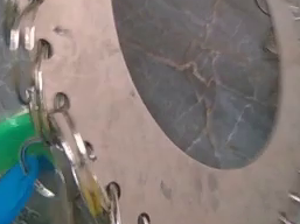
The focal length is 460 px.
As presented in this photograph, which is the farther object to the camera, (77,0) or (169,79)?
(169,79)

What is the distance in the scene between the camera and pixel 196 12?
221mm

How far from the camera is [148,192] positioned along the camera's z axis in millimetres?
111

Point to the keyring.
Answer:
(212,185)

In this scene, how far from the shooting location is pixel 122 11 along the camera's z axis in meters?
0.210

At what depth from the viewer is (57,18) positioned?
98 millimetres

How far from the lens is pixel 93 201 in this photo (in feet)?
0.320

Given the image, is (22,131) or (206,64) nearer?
(22,131)

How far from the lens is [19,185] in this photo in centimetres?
11.5

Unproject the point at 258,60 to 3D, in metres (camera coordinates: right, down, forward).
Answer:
(0.049, -0.024, 0.209)

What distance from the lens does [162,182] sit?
0.115 m

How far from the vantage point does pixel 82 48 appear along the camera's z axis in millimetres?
102

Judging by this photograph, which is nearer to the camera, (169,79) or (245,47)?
(169,79)

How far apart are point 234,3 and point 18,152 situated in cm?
15.2

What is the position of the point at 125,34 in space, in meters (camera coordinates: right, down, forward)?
(-0.011, -0.035, 0.201)

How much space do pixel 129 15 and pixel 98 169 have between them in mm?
123
